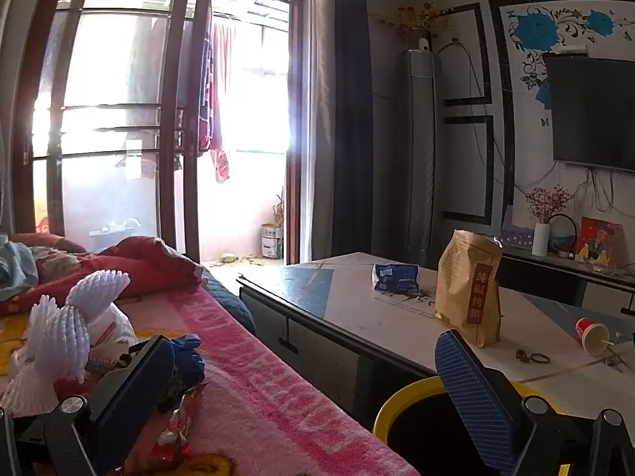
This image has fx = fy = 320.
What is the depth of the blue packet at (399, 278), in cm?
110.2
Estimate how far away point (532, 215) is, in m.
1.73
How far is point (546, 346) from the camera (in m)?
0.61
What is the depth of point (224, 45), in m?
2.24
